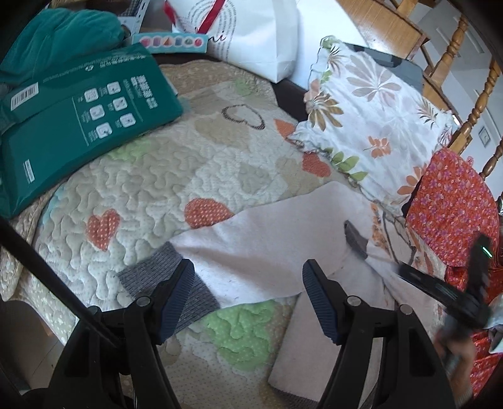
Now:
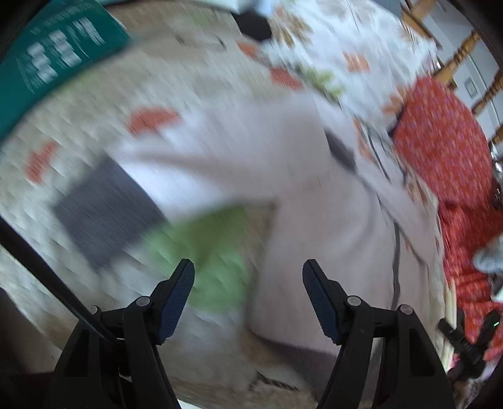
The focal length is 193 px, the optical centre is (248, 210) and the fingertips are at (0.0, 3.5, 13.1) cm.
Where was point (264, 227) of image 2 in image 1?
[288, 314]
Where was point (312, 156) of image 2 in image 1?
[331, 250]
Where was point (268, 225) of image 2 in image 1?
[291, 312]
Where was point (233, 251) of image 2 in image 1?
[263, 330]
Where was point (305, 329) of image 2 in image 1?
[306, 386]
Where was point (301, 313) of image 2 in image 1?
[306, 376]
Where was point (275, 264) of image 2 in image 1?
[292, 340]
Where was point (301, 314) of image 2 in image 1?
[306, 376]
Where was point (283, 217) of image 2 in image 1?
[304, 305]
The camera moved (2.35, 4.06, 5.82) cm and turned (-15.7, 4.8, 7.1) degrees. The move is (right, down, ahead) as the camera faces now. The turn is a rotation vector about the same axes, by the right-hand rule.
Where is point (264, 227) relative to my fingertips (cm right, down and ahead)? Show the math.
Match in image 1: (288, 314)
Lens distortion: too large to triangulate
Depth ~ 16.3 cm
Right of the camera = (x - centre x) * depth / focal length = (264 - 248) * 16.3 / 193 = 1.4 cm
Down from the camera = (y - centre y) * depth / focal length = (227 - 210) * 16.3 / 193 = 1.4 cm
From the fingertips = (right, down, depth) - fingertips = (1.4, 1.4, 16.3) - (0.0, 3.5, 13.1) = (1.4, -2.1, 3.2) cm
Between the fingers? no
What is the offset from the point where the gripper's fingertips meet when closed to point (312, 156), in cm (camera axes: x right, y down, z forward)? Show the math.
Match in image 1: (331, 250)
Lens distortion: too large to triangulate
Depth ~ 25.3 cm
Right of the camera ~ 9.0 cm
Down from the camera ~ -7.6 cm
From the fingertips = (right, down, depth) - fingertips = (9.0, -7.6, 25.3) - (0.0, 3.5, 13.1) = (9.0, -11.1, 12.2) cm
Between the fingers? no
